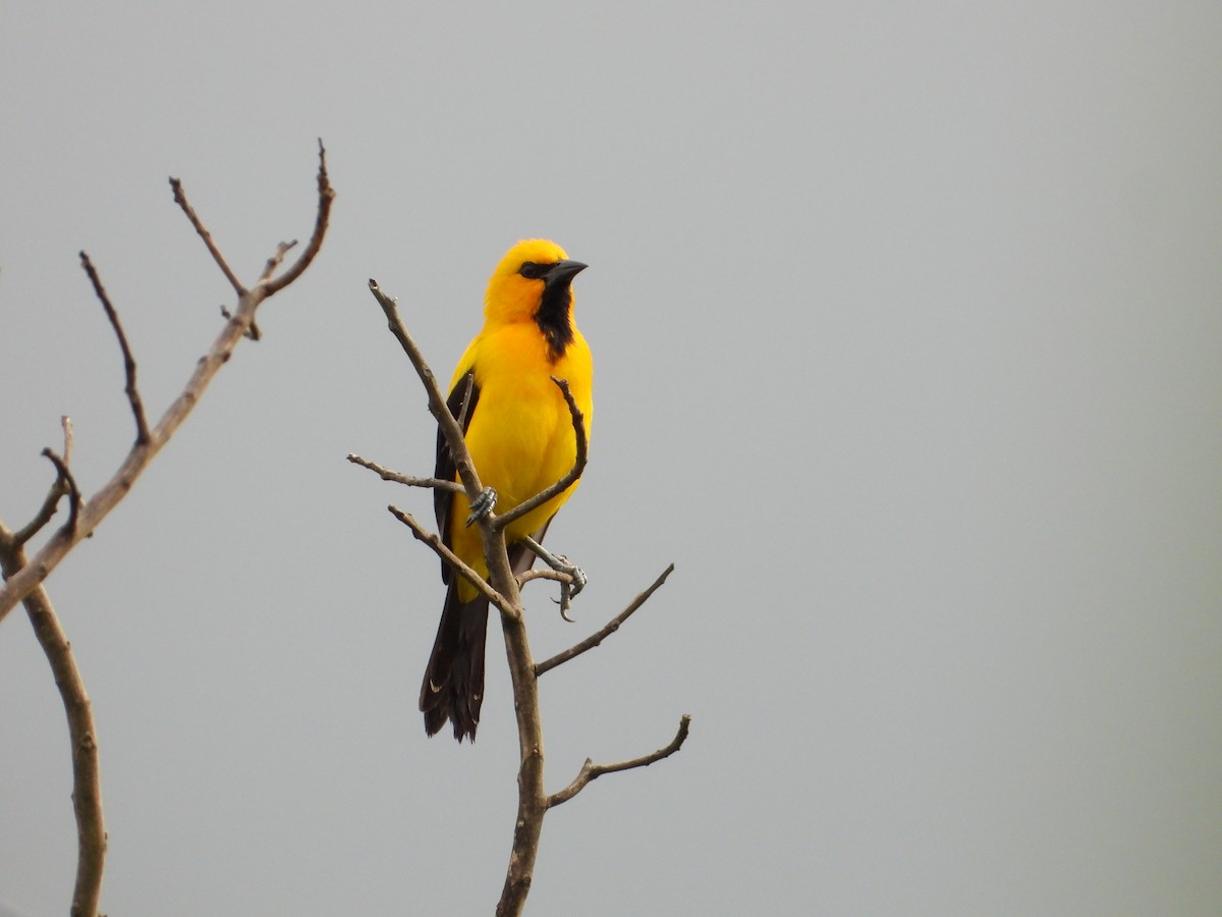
wondering how long the perched bird near (505, 451) is
(in centimeters)
Approx. 19.0 cm.
Edge to edge, how wide is the perched bird near (505, 451) (centimeters)?
Approx. 5.1 cm.
What's the camera's distance to the perched bird near (505, 451) (centimeters)?
Approx. 70.4 cm.
